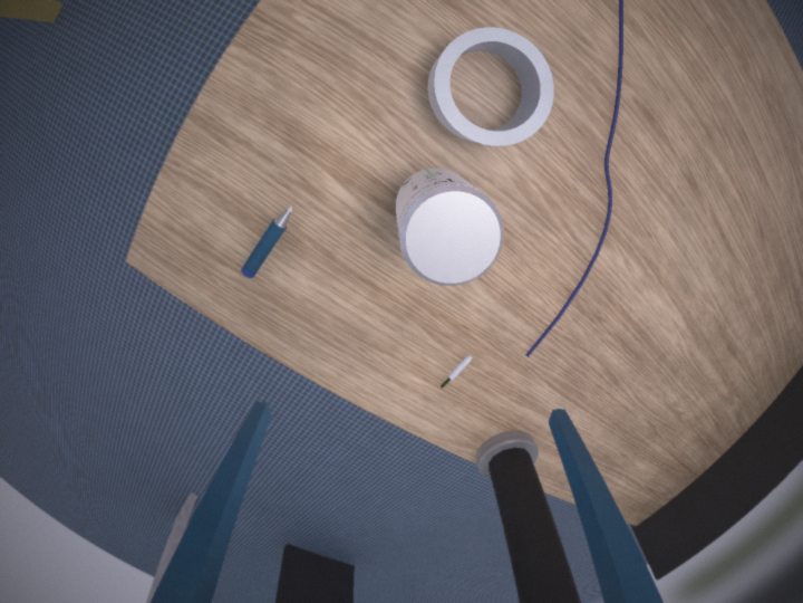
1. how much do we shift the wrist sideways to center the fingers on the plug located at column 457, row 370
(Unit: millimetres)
Right by 58 mm
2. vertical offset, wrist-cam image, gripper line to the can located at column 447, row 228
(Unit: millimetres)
Up by 25 mm
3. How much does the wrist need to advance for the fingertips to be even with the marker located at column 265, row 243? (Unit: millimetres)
233 mm
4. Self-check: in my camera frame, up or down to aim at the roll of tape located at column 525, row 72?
Up
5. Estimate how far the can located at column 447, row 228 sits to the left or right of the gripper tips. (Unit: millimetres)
Right by 25 mm
